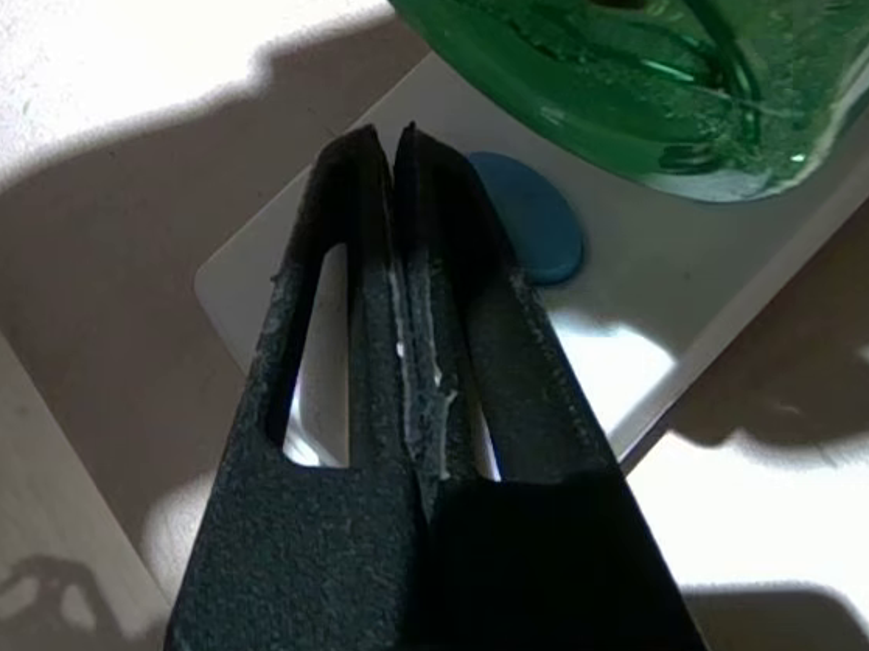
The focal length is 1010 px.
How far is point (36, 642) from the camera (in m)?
0.82
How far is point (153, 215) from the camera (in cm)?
18.4
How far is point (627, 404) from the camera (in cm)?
12.7
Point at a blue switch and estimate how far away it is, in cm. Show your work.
Pixel: (540, 219)
Endpoints: (506, 156), (568, 282)
Size in pixels = sqrt((568 - 506)**2 + (282 - 156)**2) = 140 px
Actual size ~ 1.8 cm
Distance = focal length * actual size / size in pixels = 1010 * 1.8 / 140 = 13.0 cm
